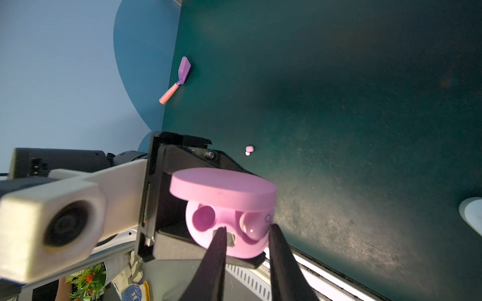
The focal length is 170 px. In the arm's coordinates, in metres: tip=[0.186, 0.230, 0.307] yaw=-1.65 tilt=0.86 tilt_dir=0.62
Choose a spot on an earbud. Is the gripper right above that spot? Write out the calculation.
Earbud: pixel (254, 225)
Going straight down, the gripper lands at: (244, 231)
Error right in the image ~ 0.006 m
Error up in the image ~ 0.003 m
Image right, in the arm's axes = (cos(yaw), sin(yaw)) = (cos(-1.65), sin(-1.65)) = (-0.079, -0.997)
Image up, in the arm's axes = (-sin(yaw), cos(yaw)) = (0.997, -0.079)
Move = error right * image right + error up * image up = 0.006 * (-0.079, -0.997) + 0.003 * (0.997, -0.079) = (0.003, -0.006) m
New position = tip + move = (0.186, 0.230) + (0.003, -0.006) = (0.189, 0.224) m
Distance to move = sqrt(0.003**2 + (-0.006)**2) = 0.007 m
Lined up (within 0.02 m)? 0.007 < 0.02, so yes
